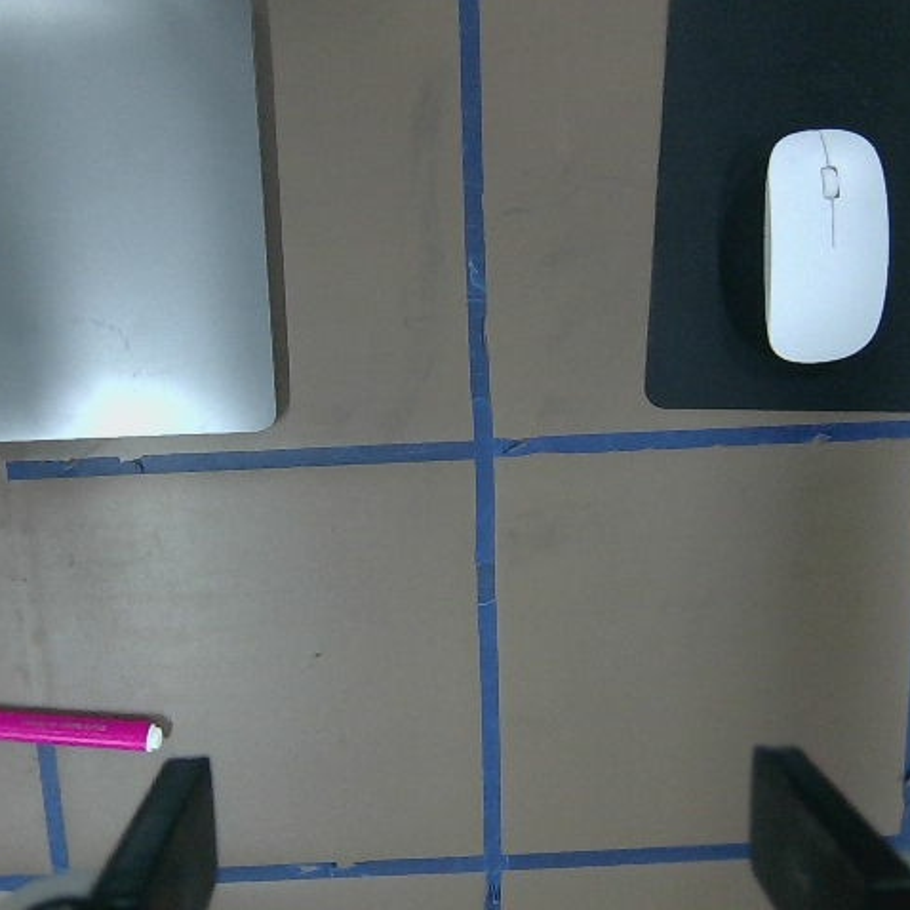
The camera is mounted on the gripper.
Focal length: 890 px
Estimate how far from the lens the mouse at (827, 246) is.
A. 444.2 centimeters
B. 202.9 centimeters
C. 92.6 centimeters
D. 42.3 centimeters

D. 42.3 centimeters

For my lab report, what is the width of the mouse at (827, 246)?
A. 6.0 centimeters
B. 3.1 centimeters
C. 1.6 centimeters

A. 6.0 centimeters

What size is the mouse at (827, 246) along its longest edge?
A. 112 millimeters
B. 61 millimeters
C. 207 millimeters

A. 112 millimeters

